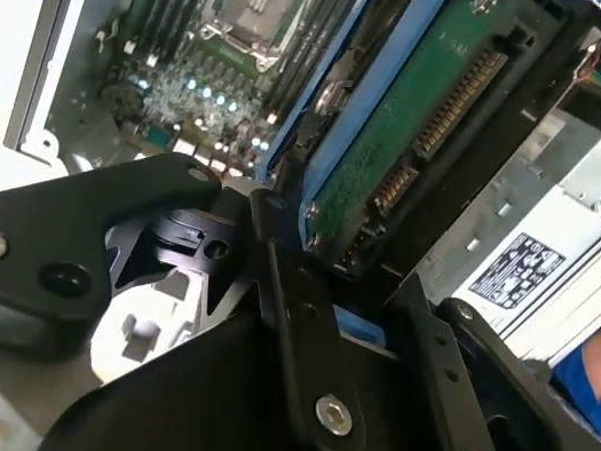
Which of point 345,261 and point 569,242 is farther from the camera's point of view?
point 569,242

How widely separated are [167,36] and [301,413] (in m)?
0.405

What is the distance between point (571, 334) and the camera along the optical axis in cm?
39.7

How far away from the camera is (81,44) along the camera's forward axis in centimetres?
31.8

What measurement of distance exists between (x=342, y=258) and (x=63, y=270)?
5.9 cm

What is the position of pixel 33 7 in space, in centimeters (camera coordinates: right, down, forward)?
(-15.1, -12.3, 25.4)

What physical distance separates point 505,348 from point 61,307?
94mm

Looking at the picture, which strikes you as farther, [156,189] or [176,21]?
[176,21]

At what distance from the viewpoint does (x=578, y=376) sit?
32.51 inches

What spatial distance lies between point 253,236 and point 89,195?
35mm

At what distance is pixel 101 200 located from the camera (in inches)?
3.24

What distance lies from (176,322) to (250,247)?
520mm

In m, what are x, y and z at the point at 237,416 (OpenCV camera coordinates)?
(-0.009, 0.027, 0.065)

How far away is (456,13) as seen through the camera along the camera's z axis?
0.097 meters

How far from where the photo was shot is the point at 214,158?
1.484ft

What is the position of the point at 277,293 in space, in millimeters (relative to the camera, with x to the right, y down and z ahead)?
(-4, 12, 82)

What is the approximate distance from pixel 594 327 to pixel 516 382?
1.226 ft

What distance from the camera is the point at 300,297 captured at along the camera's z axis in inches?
3.28

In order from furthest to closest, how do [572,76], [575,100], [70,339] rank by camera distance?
[575,100]
[572,76]
[70,339]

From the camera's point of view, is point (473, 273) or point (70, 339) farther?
point (473, 273)

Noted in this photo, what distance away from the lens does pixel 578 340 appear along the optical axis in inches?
15.78

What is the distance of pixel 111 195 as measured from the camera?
0.085 meters

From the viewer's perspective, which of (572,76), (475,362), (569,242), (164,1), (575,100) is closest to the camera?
(572,76)
